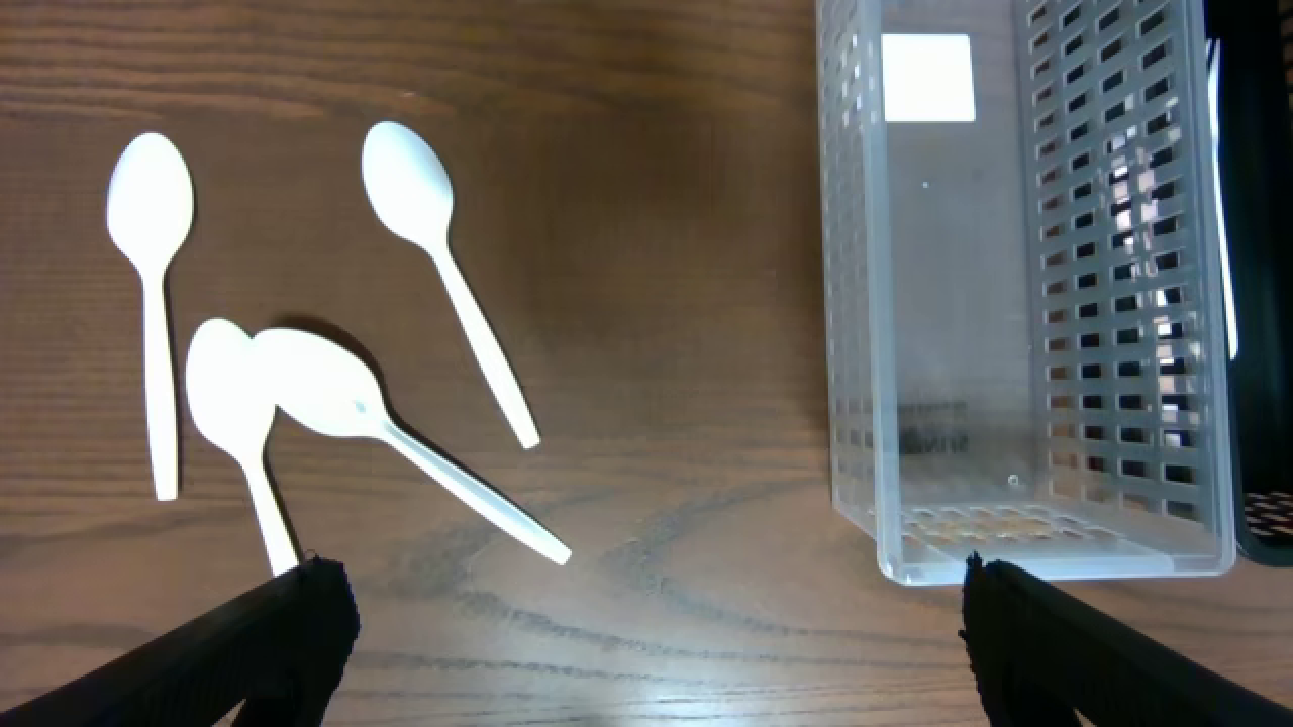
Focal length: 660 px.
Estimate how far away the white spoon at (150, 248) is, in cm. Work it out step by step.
True size: about 14.8 cm
Edges: (150, 134), (150, 455)
Apparent size = 455 - 134 = 321 px
Distance from the camera = focal length * true size / apparent size = 660 * 14.8 / 321 = 30.4 cm
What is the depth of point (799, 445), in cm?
31.2
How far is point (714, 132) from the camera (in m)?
0.318
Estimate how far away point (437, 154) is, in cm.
30.9
